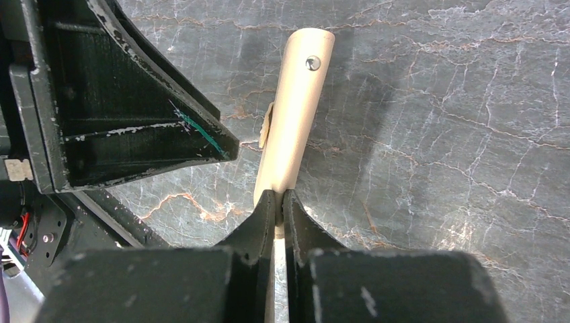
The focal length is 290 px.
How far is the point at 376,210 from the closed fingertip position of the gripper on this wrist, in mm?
75

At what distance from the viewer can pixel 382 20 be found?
0.640 feet

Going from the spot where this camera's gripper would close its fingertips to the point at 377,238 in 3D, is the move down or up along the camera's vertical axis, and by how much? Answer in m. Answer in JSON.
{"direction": "down", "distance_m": 0.032}

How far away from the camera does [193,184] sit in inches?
10.00

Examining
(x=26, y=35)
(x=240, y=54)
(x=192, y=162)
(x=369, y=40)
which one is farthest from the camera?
(x=240, y=54)

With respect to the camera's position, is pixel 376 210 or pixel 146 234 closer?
pixel 376 210

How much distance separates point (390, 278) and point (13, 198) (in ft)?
1.440

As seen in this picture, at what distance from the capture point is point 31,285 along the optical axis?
339 millimetres

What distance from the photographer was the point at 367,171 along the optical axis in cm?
19.3

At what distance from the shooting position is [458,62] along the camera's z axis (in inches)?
6.88

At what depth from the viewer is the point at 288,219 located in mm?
101

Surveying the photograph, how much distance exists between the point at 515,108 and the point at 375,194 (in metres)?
0.091

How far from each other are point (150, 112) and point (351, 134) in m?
0.127

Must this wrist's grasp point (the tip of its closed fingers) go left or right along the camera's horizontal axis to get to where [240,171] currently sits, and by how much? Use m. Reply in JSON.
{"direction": "left", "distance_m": 0.033}

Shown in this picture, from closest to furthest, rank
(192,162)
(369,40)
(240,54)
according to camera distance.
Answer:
1. (192,162)
2. (369,40)
3. (240,54)

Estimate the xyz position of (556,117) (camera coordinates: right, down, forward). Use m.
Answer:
(0.146, -0.024, 0.154)

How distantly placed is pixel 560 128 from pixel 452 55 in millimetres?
69

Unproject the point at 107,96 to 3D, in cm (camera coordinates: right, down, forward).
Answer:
(-7.0, -2.7, 11.5)

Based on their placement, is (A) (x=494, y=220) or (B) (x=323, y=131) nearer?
(A) (x=494, y=220)

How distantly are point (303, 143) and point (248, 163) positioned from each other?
0.320 ft

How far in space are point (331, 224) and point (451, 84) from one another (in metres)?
0.117

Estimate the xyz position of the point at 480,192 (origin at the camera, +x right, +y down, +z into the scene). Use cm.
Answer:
(11.4, 1.7, 16.6)

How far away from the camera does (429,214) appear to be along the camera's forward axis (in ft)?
0.578

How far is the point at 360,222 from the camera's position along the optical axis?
7.60 inches

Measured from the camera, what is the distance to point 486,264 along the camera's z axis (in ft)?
0.534

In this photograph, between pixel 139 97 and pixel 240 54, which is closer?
pixel 139 97

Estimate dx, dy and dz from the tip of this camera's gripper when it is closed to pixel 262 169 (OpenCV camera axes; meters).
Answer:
(-0.010, -0.014, 0.007)
